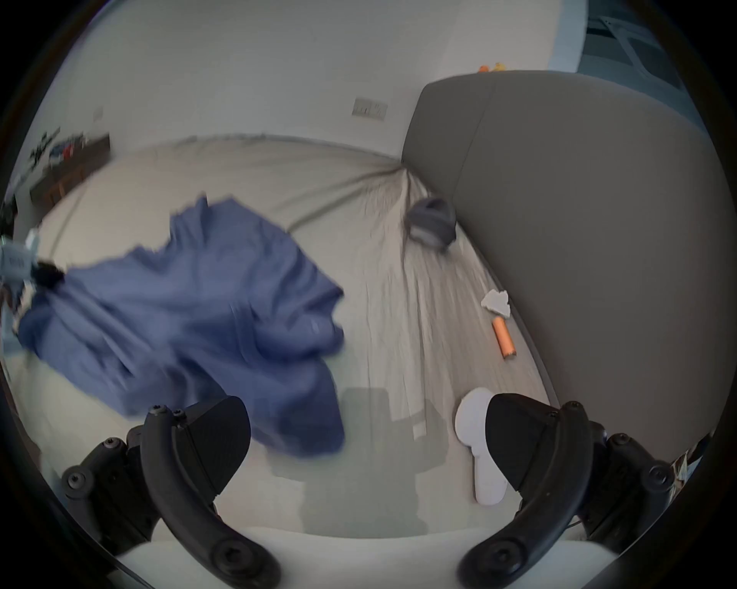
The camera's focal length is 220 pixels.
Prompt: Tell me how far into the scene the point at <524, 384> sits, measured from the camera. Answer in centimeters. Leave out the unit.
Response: 25.2

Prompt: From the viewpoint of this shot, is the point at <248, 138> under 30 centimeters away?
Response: No.

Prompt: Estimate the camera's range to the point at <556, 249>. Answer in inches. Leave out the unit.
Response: 10.0

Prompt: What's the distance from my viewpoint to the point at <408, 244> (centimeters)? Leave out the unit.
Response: 41.0

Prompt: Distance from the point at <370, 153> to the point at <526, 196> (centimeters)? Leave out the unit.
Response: 95.0

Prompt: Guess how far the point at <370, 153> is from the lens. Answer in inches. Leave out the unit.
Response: 39.7

